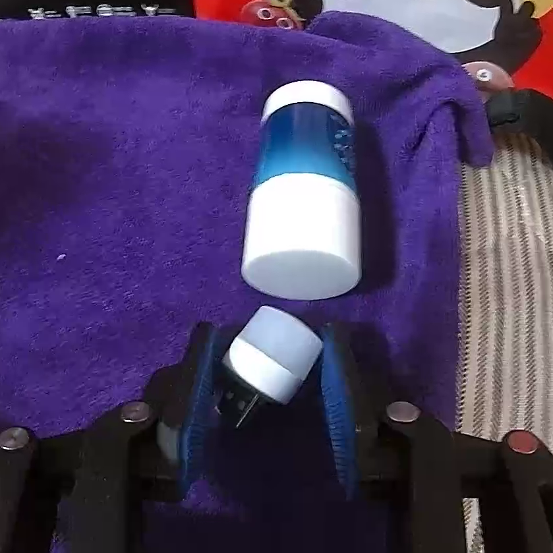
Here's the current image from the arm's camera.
**To grasp the small white bottle seen at column 302, row 219, what opening width is needed?
A. 1.3 inches
B. 4.0 inches
C. 2.2 inches**
A.

**What's the distance to the small white bottle seen at column 302, row 219 from the camera position?
A. 7.0 inches
B. 2.8 inches
C. 1.8 inches
D. 4.4 inches**
D.

